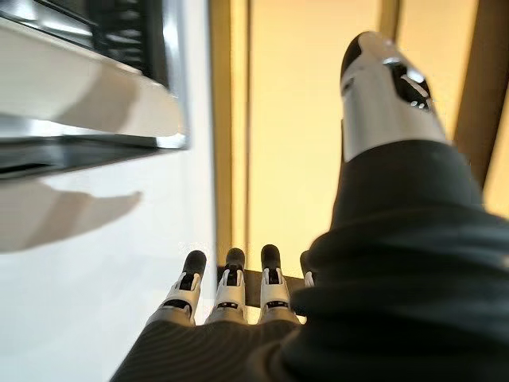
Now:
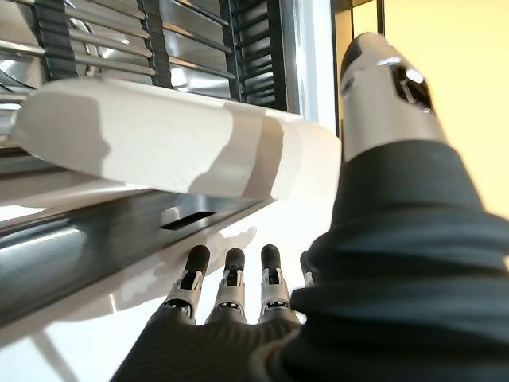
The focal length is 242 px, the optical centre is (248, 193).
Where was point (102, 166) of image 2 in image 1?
out of view
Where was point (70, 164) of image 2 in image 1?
out of view
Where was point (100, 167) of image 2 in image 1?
out of view
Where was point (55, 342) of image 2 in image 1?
out of view
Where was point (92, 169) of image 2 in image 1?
out of view
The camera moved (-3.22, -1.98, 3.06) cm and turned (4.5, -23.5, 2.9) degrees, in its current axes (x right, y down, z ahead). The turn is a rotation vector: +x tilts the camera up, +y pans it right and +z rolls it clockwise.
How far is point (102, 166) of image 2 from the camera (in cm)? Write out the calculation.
Same point in image 1: out of view, so can't triangulate
Depth ≈ 8.3 cm
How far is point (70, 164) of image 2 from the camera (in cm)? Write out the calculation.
Same point in image 1: out of view, so can't triangulate
Depth ≈ 8.4 cm
